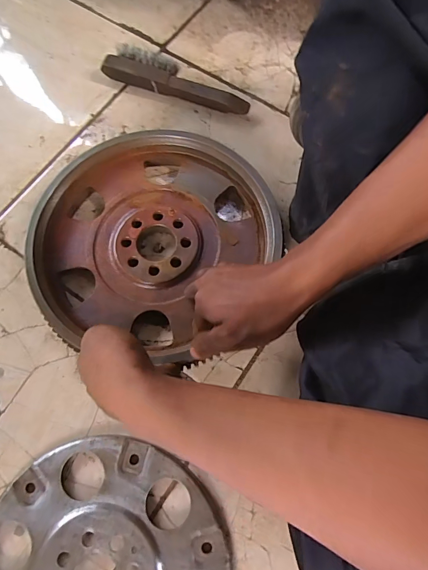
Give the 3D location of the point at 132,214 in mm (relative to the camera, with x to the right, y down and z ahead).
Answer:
(-109, -95, 491)

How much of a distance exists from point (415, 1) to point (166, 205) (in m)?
0.327

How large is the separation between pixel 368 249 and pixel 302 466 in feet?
0.570

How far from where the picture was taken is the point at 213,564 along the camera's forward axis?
0.378 m

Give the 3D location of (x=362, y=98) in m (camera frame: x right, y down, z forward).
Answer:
(0.147, -0.184, 0.362)

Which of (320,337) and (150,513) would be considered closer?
(320,337)

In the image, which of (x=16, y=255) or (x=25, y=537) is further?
(x=16, y=255)

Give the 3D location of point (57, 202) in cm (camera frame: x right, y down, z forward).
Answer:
(-20.4, -10.8, 47.8)

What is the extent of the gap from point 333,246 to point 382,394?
0.116m

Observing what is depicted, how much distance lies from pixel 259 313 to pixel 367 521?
16.4 cm

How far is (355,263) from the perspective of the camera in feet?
0.968

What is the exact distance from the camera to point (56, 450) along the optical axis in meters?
0.414

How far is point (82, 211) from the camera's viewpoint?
0.518 m

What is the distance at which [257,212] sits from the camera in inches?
18.90

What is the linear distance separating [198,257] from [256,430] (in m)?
0.285

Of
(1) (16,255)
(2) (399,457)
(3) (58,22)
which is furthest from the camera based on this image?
(3) (58,22)

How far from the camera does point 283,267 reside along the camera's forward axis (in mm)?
316

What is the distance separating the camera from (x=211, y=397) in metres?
0.241

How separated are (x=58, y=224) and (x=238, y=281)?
0.278 meters

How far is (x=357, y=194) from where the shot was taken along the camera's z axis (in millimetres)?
298

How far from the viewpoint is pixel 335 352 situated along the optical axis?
0.313 m

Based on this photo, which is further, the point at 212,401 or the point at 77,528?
the point at 77,528

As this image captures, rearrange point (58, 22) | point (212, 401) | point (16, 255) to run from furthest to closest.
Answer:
point (58, 22), point (16, 255), point (212, 401)
